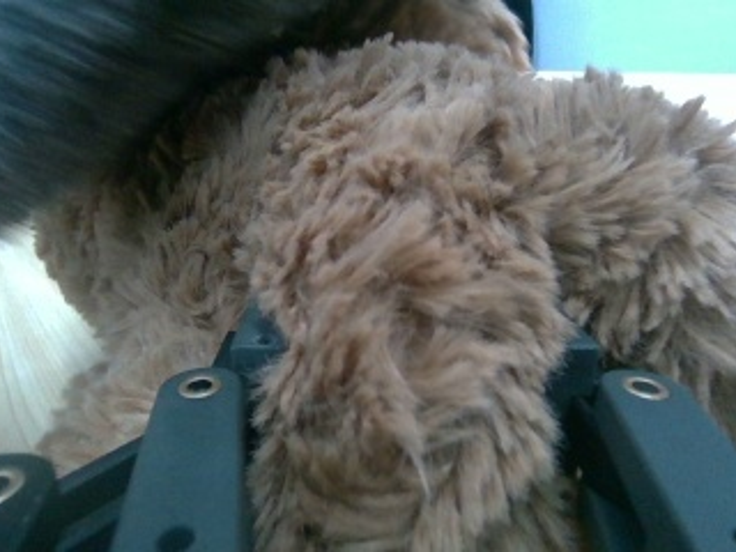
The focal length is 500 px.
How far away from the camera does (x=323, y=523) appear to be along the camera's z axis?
68 mm

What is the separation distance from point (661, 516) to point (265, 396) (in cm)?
5.0

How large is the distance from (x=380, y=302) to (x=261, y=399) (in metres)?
0.022

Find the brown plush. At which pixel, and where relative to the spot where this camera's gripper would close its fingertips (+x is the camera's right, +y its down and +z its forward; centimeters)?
(415,265), offset (0.2, -0.8, -4.1)

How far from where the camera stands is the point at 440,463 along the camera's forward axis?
2.66 inches

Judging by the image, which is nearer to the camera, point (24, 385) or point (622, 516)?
point (622, 516)

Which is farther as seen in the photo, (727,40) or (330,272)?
(727,40)

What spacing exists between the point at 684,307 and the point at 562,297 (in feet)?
0.064

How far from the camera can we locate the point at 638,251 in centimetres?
8.2

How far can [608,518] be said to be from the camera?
0.217ft

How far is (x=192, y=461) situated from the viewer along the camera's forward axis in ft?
0.189

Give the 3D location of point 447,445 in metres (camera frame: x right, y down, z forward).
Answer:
(0.011, 0.023, 0.068)

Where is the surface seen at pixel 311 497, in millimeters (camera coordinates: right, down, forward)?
(-8, 31, 69)

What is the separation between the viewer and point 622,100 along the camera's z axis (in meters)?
0.088

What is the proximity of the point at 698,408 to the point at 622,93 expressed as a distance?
0.054m

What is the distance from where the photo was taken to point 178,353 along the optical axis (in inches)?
3.71

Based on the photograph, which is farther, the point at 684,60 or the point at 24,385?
the point at 684,60

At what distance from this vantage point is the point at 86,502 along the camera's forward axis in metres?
0.061
